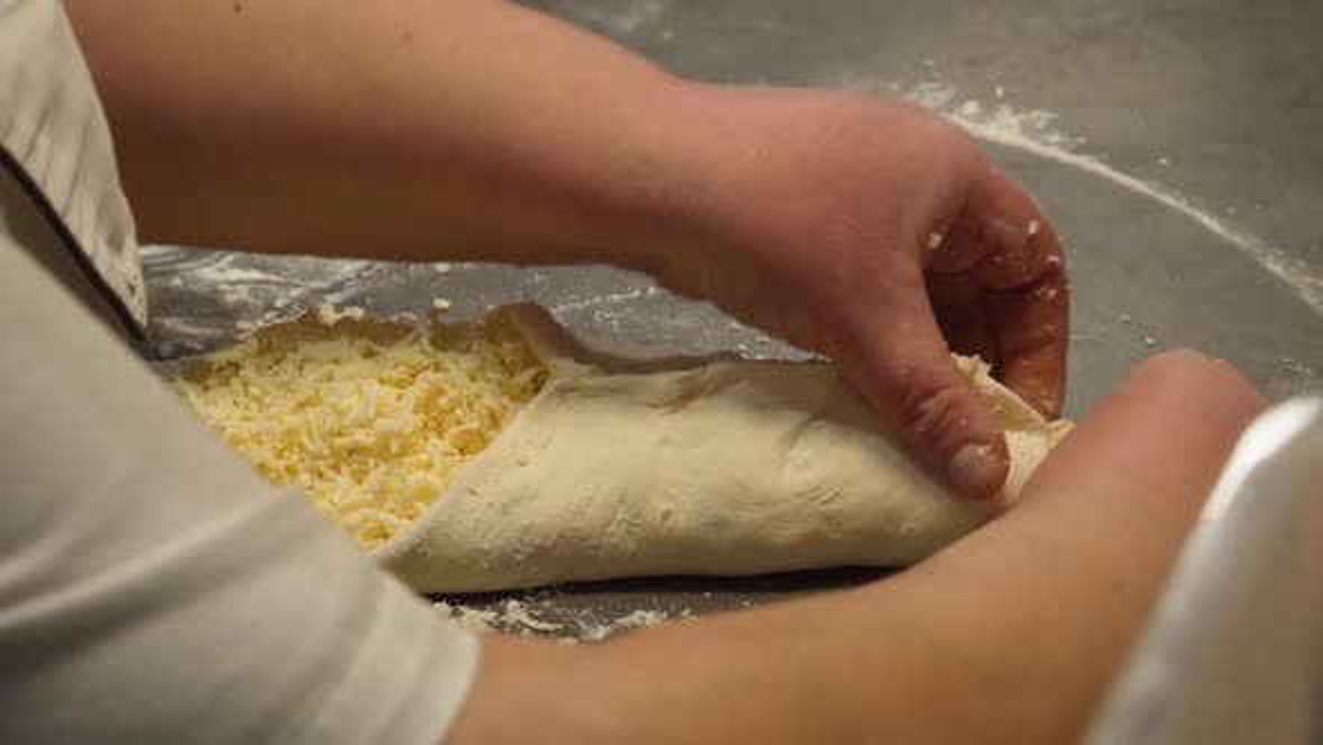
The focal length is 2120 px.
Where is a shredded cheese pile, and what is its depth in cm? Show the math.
Position in the image: (366, 411)
Edge pixels: (209, 420), (546, 380)
Apparent size = sqrt((546 - 209)^2 + (420 - 380)^2) = 339 px
Actual size ≈ 11.5 cm
Depth = focal length * actual size / apparent size = 2120 * 11.5 / 339 = 71.9 cm
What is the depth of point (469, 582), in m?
0.715
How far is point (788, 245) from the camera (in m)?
0.688
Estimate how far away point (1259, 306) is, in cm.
83.2
